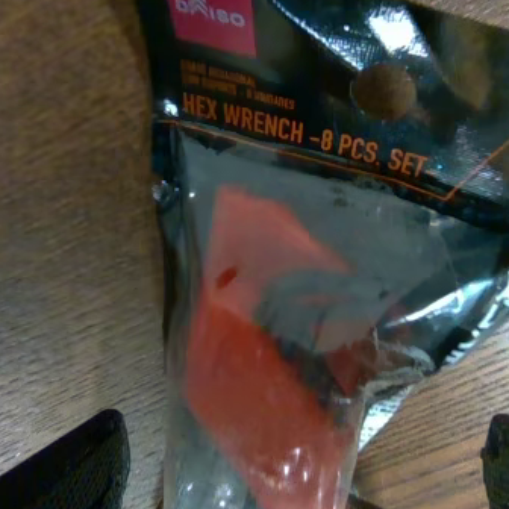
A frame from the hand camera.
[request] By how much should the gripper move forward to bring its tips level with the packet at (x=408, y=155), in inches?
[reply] 0.8 inches.
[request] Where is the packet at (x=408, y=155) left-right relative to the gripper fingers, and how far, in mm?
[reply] 20 millimeters to the right.
